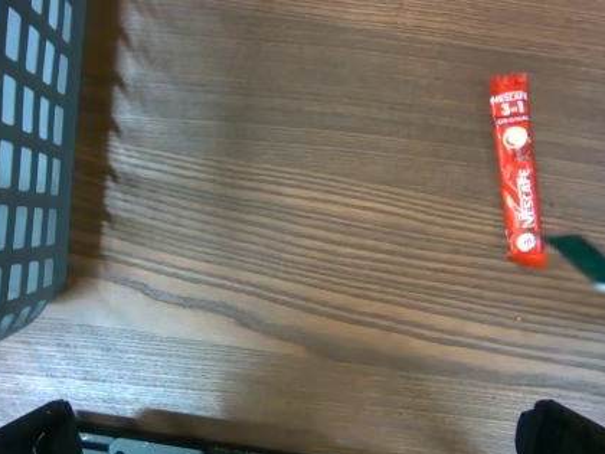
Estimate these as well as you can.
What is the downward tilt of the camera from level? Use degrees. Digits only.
89

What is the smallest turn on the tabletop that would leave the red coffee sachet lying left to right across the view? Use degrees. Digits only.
83

